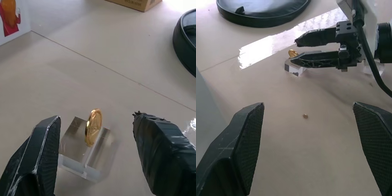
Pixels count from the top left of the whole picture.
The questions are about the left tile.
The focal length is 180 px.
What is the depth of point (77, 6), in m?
0.311
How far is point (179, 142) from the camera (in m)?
0.066
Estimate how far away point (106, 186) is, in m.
0.111
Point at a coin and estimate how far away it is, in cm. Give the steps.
Location: (93, 126)
Endpoints: (88, 146), (98, 108)
Apparent size = sqrt((98 - 88)**2 + (146 - 108)**2) = 39 px
True size ~ 2.7 cm
Distance from the camera = focal length * true size / apparent size = 180 * 2.7 / 39 = 12.5 cm
